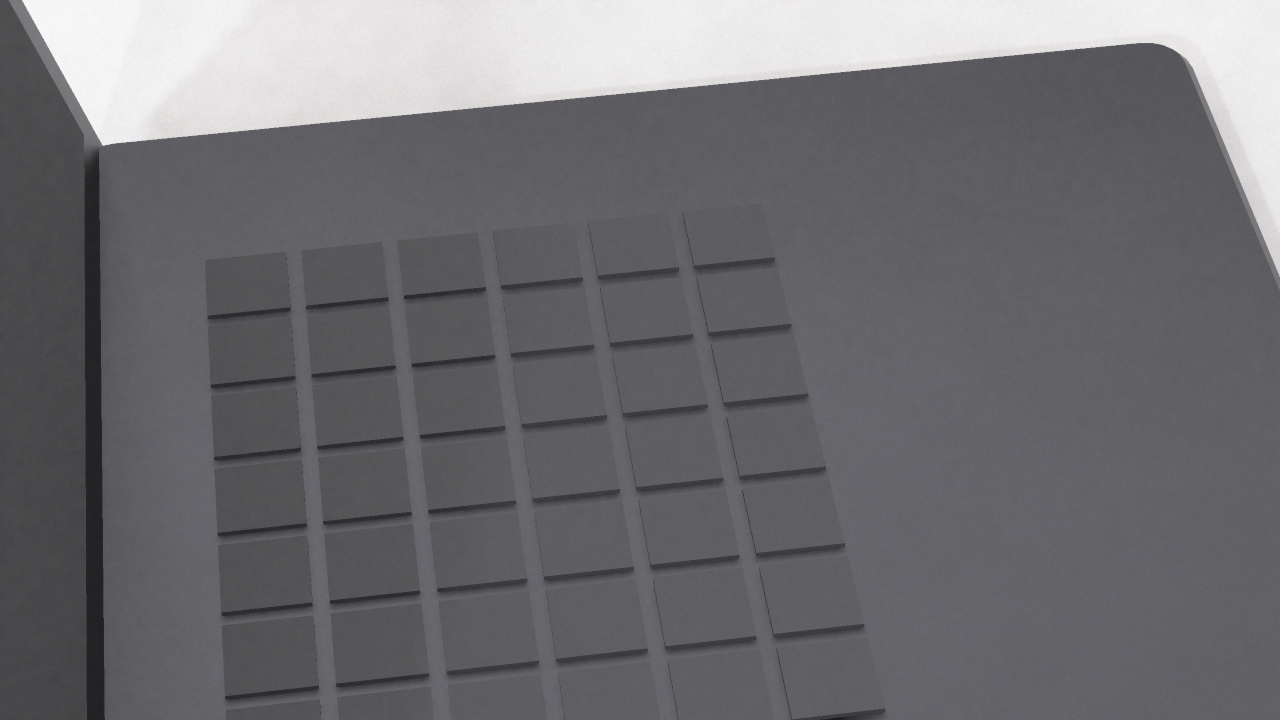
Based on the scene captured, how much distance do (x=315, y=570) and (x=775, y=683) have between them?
0.09m

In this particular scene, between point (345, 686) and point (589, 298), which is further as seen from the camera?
point (589, 298)

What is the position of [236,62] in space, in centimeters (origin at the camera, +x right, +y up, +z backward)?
(-8.8, 6.5, -66.2)

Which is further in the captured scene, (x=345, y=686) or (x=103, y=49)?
(x=103, y=49)

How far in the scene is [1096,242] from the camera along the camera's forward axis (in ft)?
1.96

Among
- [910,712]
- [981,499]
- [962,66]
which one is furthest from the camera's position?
[962,66]

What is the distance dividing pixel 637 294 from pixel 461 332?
0.04 metres

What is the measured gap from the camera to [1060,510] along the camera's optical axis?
548mm

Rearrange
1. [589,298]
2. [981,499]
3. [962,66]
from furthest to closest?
[962,66] → [589,298] → [981,499]

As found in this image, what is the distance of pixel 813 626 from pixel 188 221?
6.38 inches

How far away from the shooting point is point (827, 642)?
1.723ft

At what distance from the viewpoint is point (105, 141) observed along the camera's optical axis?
643mm

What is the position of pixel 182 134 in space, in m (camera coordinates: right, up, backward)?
(-0.097, 0.048, -0.645)

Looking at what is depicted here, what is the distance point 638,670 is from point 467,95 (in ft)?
0.57

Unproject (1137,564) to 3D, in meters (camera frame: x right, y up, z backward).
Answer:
(0.088, -0.036, -0.538)

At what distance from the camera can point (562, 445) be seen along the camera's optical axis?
0.56 meters

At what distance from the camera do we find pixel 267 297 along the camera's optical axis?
0.59 meters

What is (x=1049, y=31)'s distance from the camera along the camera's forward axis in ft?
2.18

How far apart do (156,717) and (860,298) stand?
16.1 cm

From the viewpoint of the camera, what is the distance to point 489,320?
1.915 ft

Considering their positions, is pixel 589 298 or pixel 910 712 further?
pixel 589 298

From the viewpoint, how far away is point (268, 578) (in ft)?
1.76

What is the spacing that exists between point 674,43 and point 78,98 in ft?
0.42
